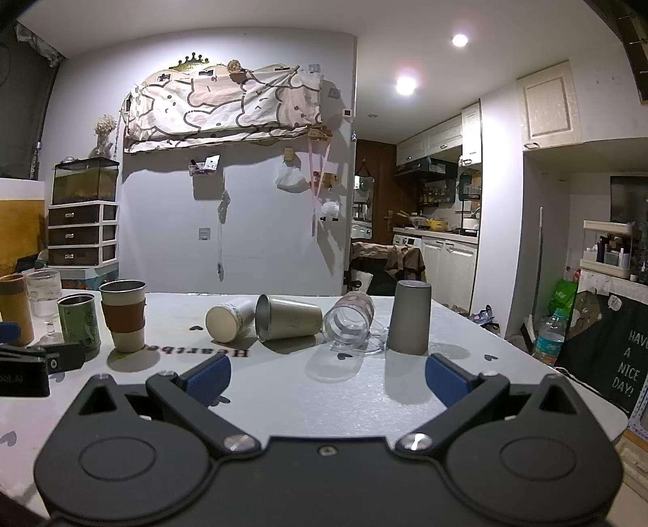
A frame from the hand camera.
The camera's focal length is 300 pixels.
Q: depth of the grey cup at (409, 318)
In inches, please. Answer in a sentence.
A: I'd estimate 19 inches.
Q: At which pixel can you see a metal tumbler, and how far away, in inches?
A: (288, 318), 19 inches
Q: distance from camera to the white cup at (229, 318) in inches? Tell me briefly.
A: About 18 inches from the camera.
